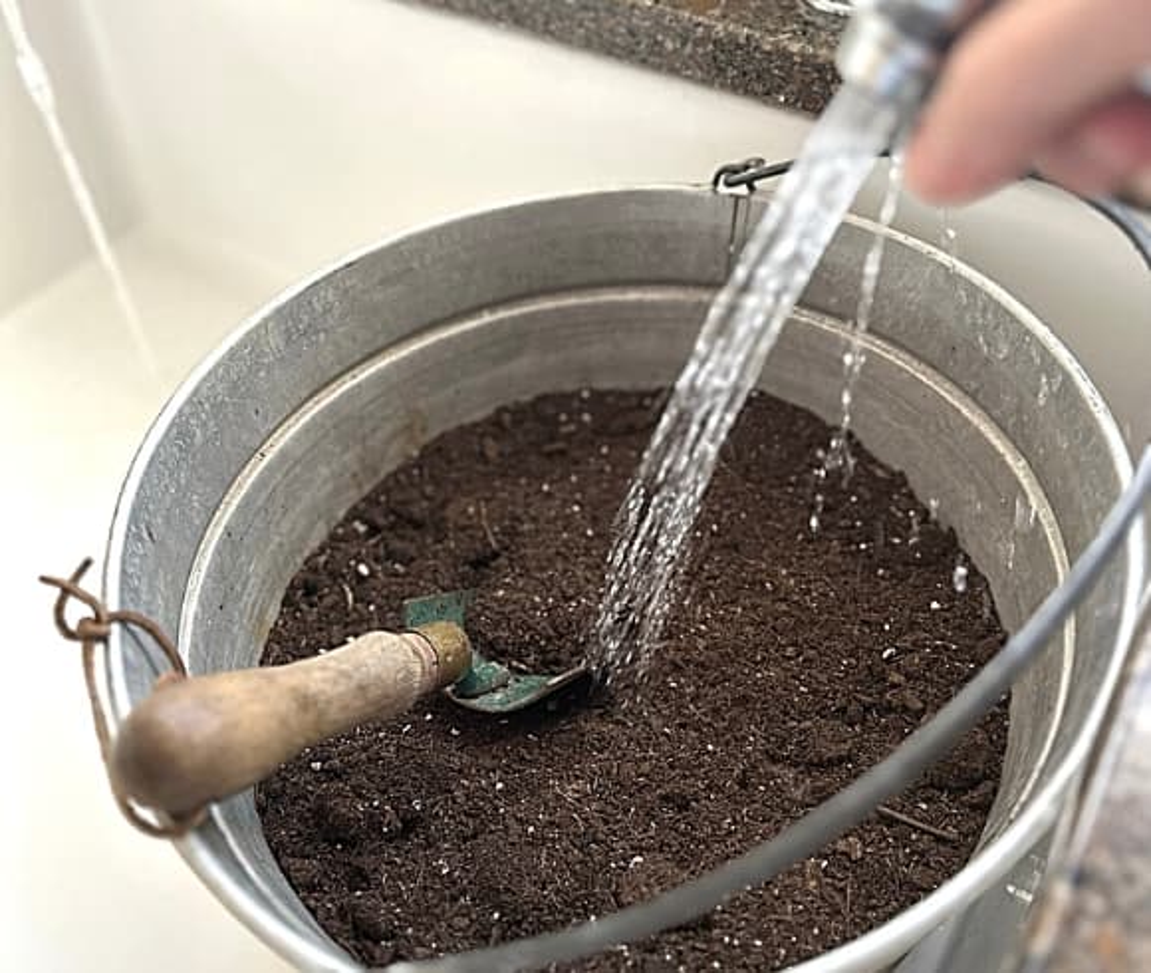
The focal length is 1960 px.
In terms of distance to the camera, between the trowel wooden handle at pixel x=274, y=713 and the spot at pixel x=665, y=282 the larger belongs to the spot at pixel x=665, y=282.
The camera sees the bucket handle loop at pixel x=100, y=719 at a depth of 0.558 m.
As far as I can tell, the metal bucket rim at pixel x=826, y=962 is 0.521 m from the camera.
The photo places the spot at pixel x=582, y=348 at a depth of 0.788 m.
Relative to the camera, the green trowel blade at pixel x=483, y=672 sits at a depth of 0.695 m.
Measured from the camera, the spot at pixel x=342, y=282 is 0.697 m away.
